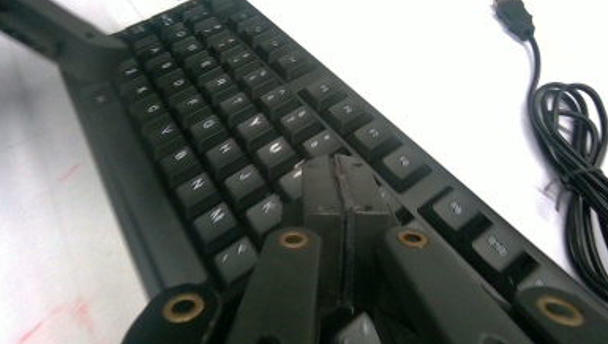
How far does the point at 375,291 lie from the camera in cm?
8.1

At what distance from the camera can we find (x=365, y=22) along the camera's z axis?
9.42 inches

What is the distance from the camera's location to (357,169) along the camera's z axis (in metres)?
0.102

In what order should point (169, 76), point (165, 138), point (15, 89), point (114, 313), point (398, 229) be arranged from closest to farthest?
1. point (398, 229)
2. point (114, 313)
3. point (165, 138)
4. point (169, 76)
5. point (15, 89)

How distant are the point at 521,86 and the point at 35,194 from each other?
27.3 centimetres

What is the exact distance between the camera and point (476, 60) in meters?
0.213

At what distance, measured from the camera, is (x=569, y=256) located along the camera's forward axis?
5.65 inches

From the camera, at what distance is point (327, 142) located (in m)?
0.155

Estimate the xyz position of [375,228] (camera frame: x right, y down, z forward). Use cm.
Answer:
(1.6, 1.3, 7.9)

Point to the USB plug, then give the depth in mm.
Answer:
(514,13), 227 mm

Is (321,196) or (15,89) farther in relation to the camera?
(15,89)

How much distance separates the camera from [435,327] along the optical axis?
0.051 metres

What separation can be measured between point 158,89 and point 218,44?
44mm

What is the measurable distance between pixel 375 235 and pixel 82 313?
0.428ft

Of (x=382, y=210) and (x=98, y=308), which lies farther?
(x=98, y=308)

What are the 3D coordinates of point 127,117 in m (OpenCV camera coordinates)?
(-0.093, -0.029, 0.177)

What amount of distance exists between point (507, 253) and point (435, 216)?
2.7 cm

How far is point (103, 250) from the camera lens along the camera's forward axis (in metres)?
0.155
